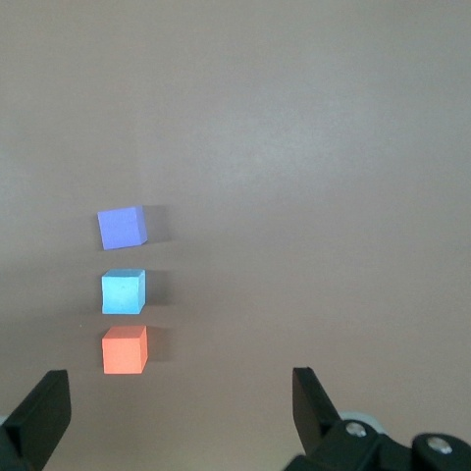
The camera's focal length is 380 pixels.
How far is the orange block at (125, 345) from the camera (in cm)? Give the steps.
Real size ≈ 7.9 cm
Endpoints: (125, 326), (125, 373)
Size in the image = 373 - 326 = 47 px
Distance from the camera = focal length · real size / size in the image = 380 · 7.9 / 47 = 63.9 cm
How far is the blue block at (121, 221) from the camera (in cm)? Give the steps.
Real size ≈ 6.0 cm
Endpoints: (120, 208), (125, 246)
Size in the image = √((125 - 120)² + (246 - 208)²) = 38 px
Distance from the camera = focal length · real size / size in the image = 380 · 6.0 / 38 = 60.0 cm
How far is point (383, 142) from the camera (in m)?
0.619
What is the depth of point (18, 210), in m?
0.652
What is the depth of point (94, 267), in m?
0.662
